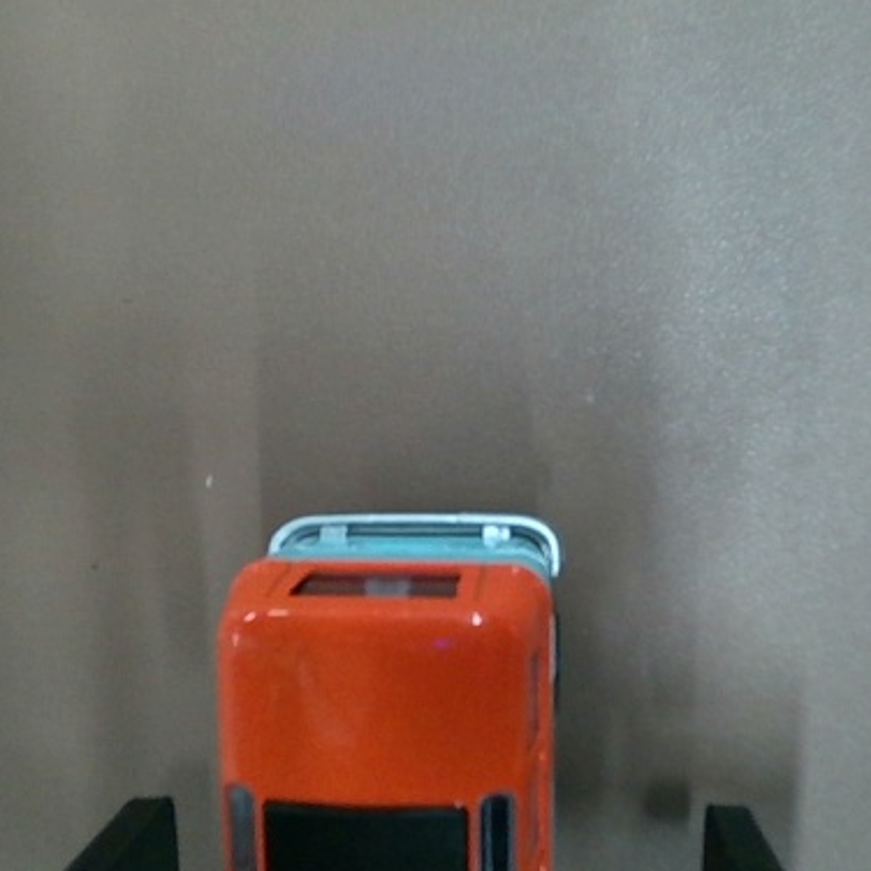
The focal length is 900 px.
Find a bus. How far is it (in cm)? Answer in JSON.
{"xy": [388, 638], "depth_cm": 11.2}
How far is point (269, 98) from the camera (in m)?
0.157
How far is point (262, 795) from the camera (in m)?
0.115
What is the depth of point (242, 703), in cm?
11.5
